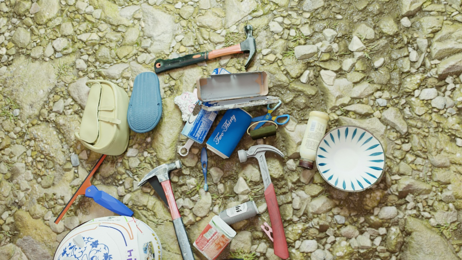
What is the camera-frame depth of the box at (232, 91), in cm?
92.7
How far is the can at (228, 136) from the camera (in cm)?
96.2
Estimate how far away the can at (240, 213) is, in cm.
93.4
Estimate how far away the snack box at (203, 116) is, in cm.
97.7
